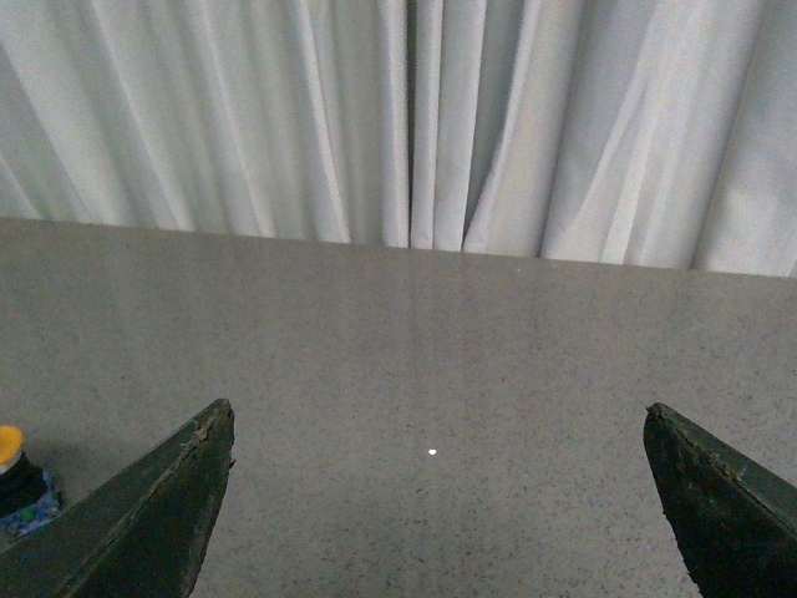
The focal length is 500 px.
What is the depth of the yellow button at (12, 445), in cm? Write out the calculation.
Physical size ≈ 2.7 cm
Edges: (12, 426), (12, 466)
Size in pixels = 466 - 426 = 40 px
Distance = focal length × physical size / size in pixels = 500 × 2.7 / 40 = 33.8 cm
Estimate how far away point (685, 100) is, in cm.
52.2
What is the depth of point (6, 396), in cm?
45.4
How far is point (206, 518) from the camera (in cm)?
8.7
